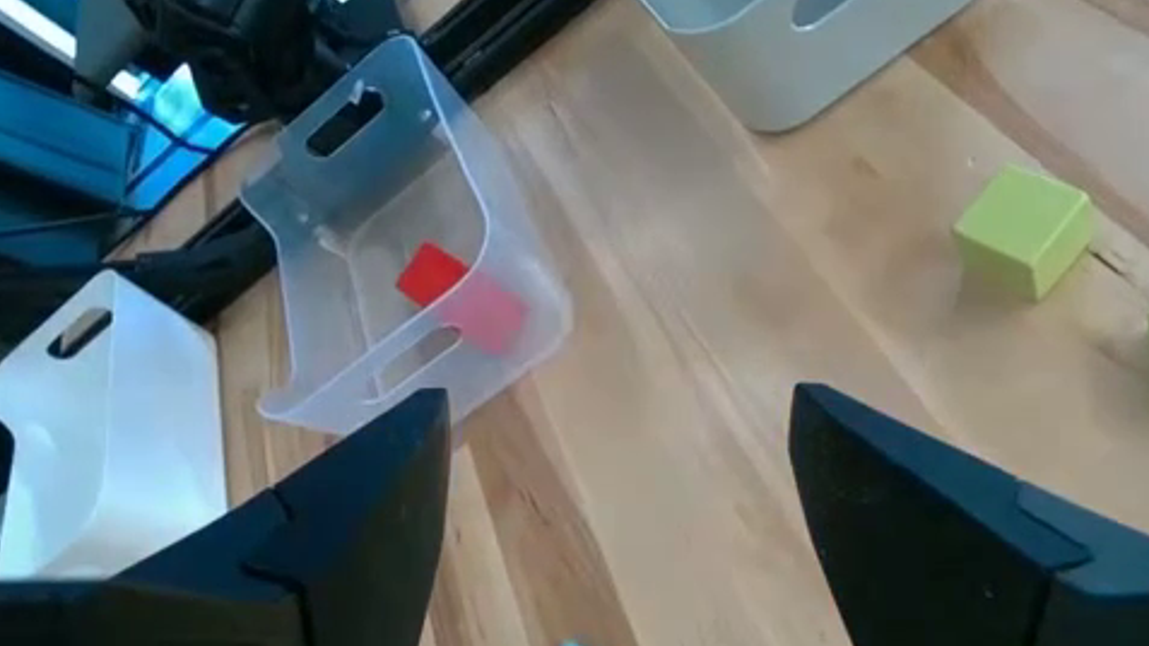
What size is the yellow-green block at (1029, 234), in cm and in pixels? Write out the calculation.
Real size ~ 3.7 cm
Edges: (971, 205), (1075, 257)
Apparent size = sqrt((1075 - 971)**2 + (257 - 205)**2) = 116 px
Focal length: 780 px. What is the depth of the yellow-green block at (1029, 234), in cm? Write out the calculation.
Depth = focal length * real size / apparent size = 780 * 3.7 / 116 = 24.9 cm
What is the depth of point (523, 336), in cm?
35.9
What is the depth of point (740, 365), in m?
0.320
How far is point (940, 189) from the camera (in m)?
0.308
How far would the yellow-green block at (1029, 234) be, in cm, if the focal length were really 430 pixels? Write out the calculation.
Depth = focal length * real size / apparent size = 430 * 3.7 / 116 = 13.7 cm
